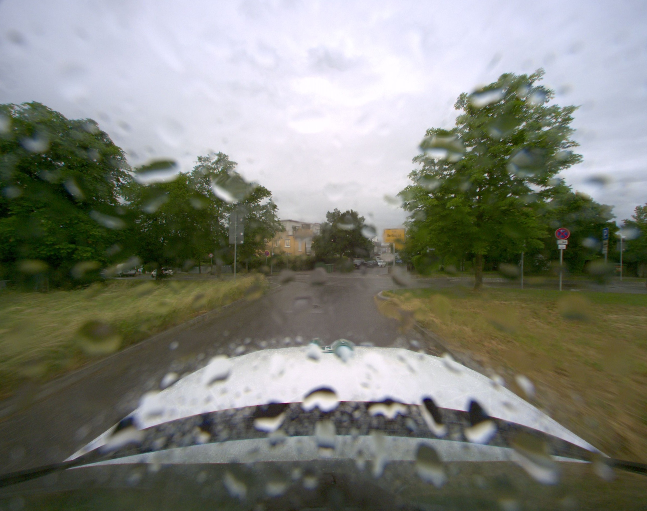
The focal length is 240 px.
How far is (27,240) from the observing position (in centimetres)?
1186

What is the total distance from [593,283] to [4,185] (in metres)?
35.9

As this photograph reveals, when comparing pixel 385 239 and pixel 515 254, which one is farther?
pixel 515 254

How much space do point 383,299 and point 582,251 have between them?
82.4 ft

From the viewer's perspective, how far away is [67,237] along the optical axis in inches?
511

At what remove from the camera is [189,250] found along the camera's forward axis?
20891 millimetres

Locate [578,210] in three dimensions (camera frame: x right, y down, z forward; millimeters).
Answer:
(18484, -3128, 17837)

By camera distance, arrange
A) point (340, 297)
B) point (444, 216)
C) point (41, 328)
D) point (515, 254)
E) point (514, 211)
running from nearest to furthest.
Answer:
point (41, 328) → point (340, 297) → point (444, 216) → point (514, 211) → point (515, 254)

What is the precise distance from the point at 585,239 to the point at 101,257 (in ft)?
107

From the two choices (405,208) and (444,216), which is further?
(405,208)

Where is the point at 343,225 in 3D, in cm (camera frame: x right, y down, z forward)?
(241, -443, 3832)

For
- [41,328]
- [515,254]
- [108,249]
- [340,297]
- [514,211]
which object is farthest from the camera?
[515,254]

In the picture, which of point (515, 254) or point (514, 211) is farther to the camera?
point (515, 254)

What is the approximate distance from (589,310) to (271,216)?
57.3 ft

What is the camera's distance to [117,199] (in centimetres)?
1553

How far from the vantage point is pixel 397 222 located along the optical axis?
30.0 meters

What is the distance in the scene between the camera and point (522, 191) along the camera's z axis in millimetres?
9521

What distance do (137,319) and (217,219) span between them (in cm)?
1428

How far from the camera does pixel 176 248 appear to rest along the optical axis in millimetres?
20351

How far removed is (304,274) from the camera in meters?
30.5

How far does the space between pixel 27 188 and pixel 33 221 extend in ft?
7.77

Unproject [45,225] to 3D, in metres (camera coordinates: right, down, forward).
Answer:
(-14.30, -1.44, 12.27)

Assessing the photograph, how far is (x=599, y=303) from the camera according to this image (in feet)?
25.6
